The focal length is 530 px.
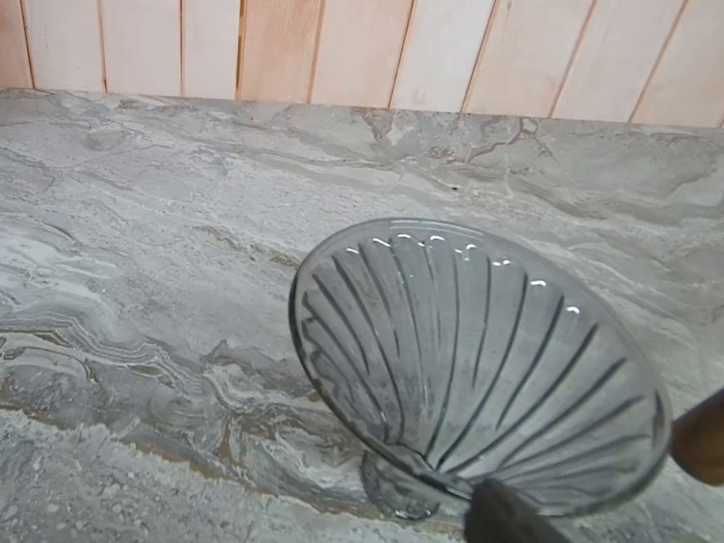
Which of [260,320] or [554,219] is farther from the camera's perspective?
[554,219]

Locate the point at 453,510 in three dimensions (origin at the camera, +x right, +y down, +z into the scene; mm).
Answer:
(31, 86, 240)

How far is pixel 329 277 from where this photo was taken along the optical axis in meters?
0.204

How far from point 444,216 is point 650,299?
11.7 cm

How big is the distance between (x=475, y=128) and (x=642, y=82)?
0.148m

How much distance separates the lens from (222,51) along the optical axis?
1.429ft

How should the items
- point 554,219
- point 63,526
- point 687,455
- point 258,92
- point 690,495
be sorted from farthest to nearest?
point 258,92
point 554,219
point 690,495
point 687,455
point 63,526

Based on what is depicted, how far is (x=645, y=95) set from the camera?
1.773ft

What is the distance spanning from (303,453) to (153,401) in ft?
0.227

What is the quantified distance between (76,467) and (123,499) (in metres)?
0.024

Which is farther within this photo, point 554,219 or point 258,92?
point 258,92

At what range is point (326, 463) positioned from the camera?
9.39 inches

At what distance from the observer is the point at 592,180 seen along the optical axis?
1.512 feet

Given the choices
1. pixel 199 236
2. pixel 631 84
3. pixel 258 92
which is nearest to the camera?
pixel 199 236

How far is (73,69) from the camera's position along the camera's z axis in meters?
0.413

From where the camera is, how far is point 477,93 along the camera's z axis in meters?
0.508

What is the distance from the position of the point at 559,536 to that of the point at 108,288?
0.806ft

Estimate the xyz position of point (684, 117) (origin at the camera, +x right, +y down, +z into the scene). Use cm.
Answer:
(27.0, -13.2, 56.2)

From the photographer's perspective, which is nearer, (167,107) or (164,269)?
(164,269)

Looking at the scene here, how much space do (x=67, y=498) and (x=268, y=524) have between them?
0.079m

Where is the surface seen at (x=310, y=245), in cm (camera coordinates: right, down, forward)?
(-3.5, -1.5, 33.7)

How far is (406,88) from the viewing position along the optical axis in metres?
0.492

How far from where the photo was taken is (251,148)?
0.405 m
